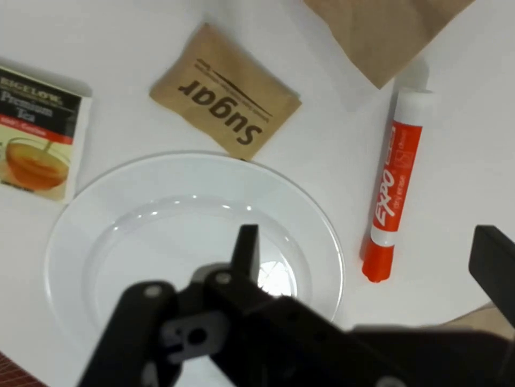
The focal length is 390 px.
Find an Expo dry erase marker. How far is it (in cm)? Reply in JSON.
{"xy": [397, 180], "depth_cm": 21.5}
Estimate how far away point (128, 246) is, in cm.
23.2
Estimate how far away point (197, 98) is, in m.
0.20
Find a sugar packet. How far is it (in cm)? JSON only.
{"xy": [225, 97], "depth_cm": 20.2}
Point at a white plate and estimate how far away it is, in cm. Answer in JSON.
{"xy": [190, 174], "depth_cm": 21.8}
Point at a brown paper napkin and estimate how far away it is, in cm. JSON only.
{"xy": [389, 32], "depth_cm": 18.3}
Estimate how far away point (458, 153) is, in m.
0.23
